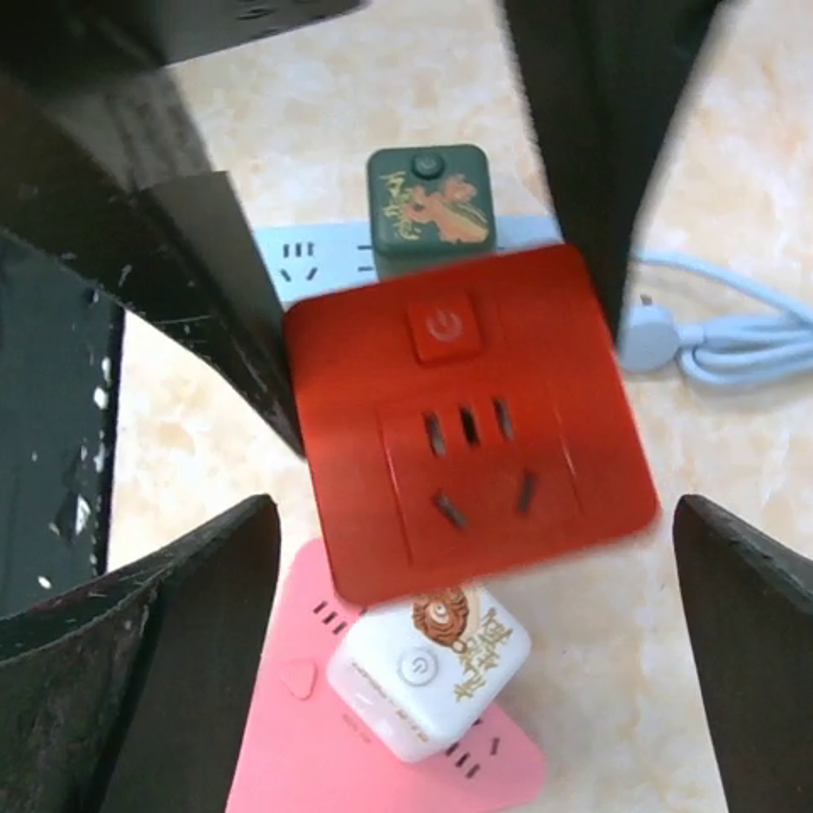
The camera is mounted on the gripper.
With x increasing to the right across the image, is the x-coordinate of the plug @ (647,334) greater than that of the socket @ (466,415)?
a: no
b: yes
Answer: b: yes
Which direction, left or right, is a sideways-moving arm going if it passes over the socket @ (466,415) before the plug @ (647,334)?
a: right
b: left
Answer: a: right
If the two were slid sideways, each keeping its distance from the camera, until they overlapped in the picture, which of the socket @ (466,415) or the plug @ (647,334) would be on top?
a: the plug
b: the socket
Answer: b: the socket
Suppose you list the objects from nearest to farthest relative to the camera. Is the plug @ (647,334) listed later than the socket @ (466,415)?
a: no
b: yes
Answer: b: yes
